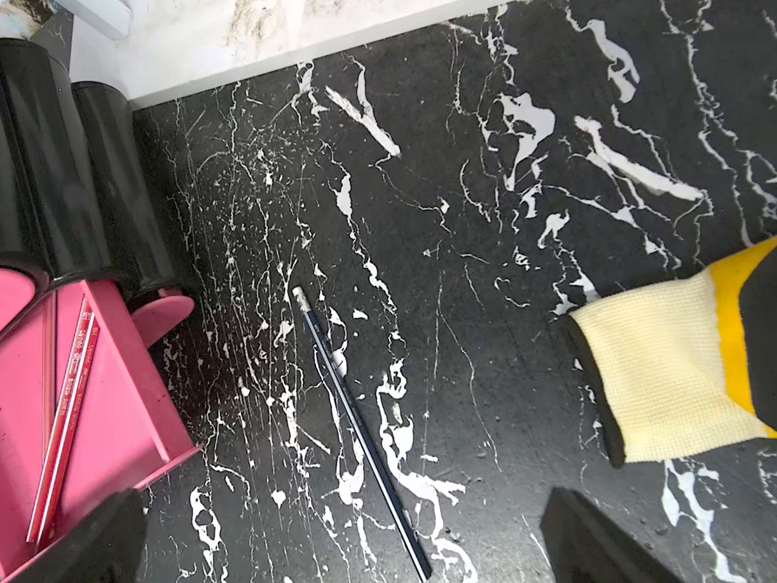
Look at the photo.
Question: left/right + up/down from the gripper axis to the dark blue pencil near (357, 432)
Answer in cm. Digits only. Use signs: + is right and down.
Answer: 0.6, 12.6

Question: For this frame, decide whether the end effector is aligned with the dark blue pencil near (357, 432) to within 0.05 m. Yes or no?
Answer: no

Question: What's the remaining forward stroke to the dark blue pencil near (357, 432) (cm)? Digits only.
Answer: 14.4

